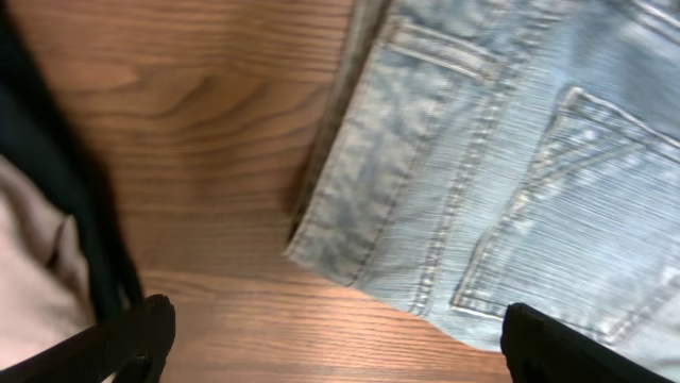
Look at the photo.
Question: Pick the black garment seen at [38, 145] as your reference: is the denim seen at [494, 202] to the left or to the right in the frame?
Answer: right

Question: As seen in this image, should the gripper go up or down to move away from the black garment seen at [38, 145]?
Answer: down

